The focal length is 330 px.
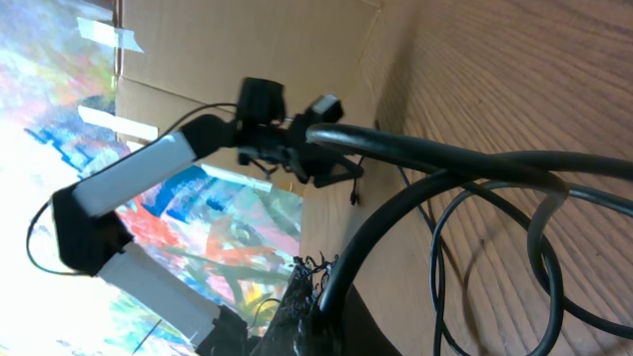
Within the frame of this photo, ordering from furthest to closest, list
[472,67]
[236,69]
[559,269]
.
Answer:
[236,69] → [472,67] → [559,269]

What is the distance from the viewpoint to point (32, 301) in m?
1.379

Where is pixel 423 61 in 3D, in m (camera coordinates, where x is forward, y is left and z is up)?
(0.425, -0.141, 0.153)

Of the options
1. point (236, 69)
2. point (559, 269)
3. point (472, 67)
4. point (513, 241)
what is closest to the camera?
point (559, 269)

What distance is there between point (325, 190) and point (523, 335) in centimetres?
58.1

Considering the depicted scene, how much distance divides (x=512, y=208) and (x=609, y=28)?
0.114 meters

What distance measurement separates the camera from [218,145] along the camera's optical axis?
484 mm

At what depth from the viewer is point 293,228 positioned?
3.839 feet

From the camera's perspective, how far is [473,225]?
0.241 meters

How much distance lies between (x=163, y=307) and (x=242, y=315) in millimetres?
1061

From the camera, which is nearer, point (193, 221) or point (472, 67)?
point (472, 67)

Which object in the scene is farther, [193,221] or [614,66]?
[193,221]

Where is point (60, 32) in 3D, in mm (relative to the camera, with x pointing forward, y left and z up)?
(802, 646, 368)

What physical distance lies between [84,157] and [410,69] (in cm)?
102.4

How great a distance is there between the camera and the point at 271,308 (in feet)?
4.700

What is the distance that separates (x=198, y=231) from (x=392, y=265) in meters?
1.001

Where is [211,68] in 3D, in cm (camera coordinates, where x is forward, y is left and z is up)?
(83.9, 27.5, 28.7)

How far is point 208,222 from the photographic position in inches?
45.93

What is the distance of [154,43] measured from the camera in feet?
2.647

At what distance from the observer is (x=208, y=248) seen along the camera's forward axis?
1238mm

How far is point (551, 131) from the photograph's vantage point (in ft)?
0.652

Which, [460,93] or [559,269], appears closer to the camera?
[559,269]

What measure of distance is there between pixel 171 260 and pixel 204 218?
27.8 centimetres
